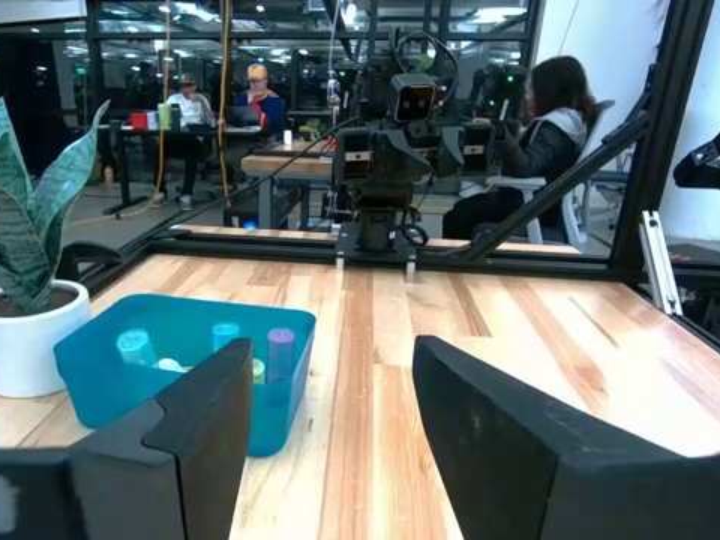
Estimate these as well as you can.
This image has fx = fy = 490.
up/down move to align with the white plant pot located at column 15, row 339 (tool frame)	down: 127 mm
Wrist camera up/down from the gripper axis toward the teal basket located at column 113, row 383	down
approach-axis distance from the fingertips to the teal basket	208 mm
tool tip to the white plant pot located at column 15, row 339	367 mm
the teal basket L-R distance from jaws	left: 143 mm
